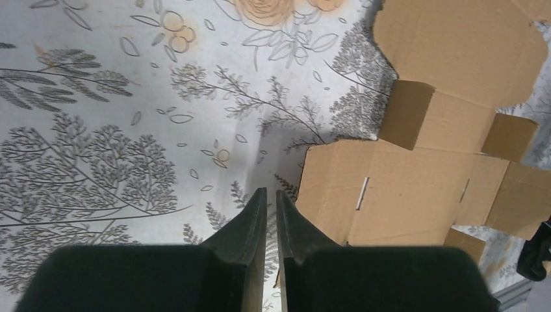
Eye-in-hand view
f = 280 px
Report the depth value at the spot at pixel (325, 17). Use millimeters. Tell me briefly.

The depth is 165 mm.

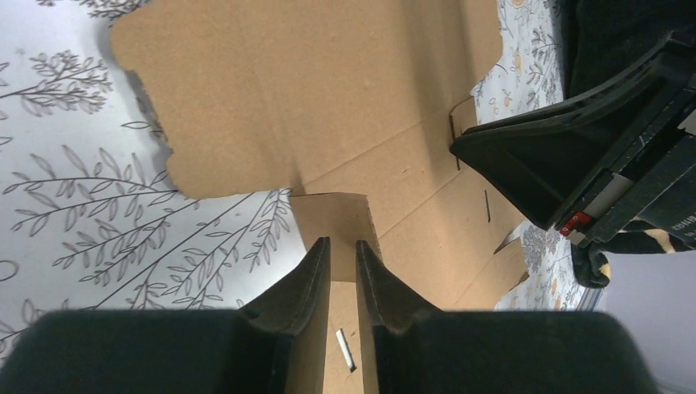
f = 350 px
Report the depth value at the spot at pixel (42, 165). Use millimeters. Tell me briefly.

The depth is 99 mm.

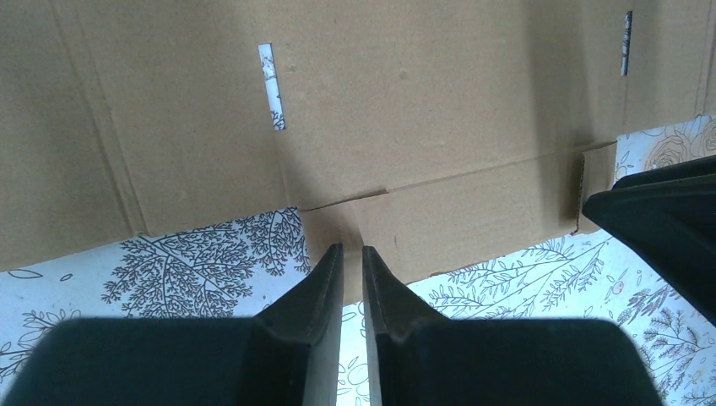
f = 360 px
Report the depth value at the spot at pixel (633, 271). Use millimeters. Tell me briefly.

The depth is 228 mm.

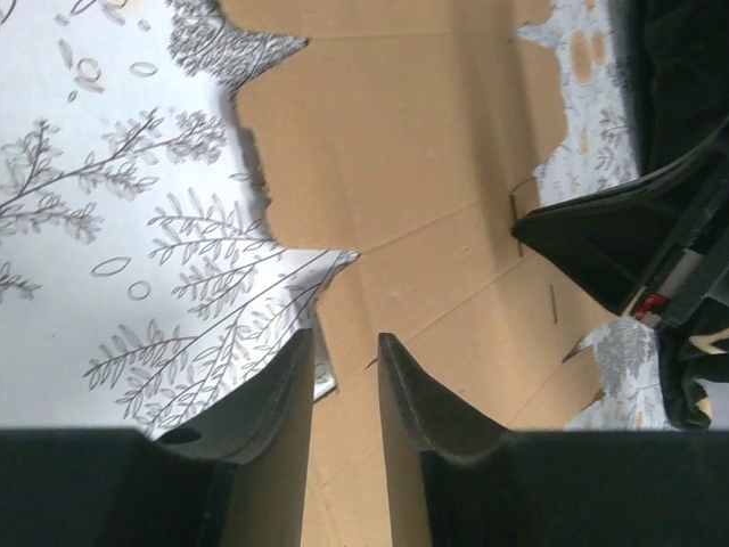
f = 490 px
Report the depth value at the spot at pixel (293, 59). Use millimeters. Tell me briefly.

The depth is 190 mm.

